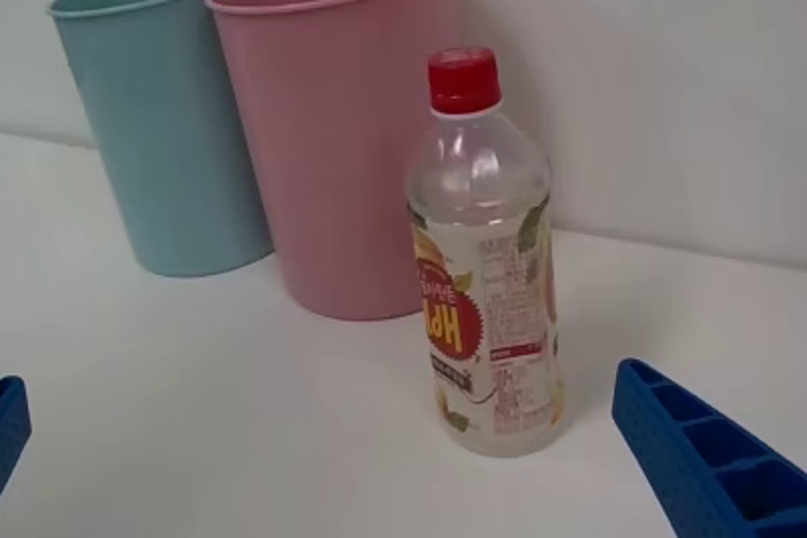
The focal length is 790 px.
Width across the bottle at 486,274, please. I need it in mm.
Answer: 64 mm
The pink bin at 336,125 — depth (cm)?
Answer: 47.4 cm
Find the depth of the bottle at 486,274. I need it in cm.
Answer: 36.0 cm
